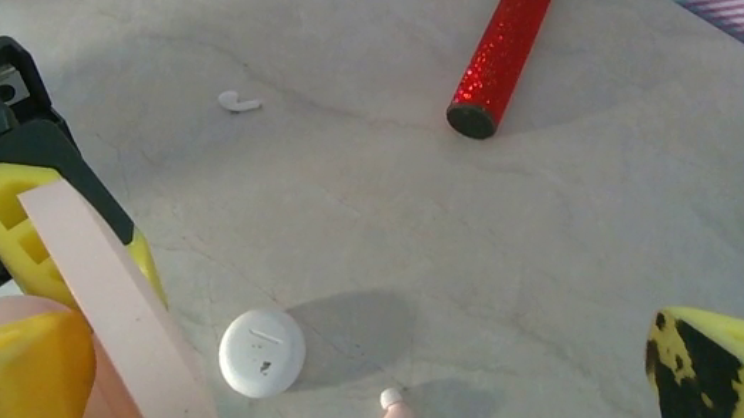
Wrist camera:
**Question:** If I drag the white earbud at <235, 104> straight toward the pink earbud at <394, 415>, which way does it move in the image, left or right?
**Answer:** Right

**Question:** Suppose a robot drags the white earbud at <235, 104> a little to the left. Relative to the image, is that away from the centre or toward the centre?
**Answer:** Away from the centre

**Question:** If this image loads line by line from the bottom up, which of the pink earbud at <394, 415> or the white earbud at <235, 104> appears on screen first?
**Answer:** The pink earbud

